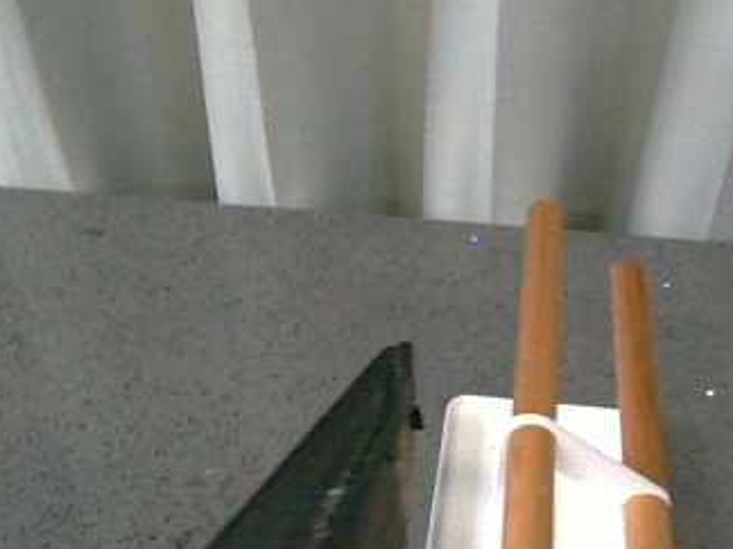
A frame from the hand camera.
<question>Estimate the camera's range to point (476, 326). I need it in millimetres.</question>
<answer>508 mm.</answer>
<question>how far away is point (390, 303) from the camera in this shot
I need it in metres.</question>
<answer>0.525 m.</answer>
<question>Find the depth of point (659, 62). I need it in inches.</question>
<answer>20.1 in.</answer>
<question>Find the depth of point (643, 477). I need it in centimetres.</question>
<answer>29.0 cm.</answer>
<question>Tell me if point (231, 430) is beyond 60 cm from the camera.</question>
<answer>No.</answer>
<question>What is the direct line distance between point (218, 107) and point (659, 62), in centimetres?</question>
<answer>26.4 cm.</answer>
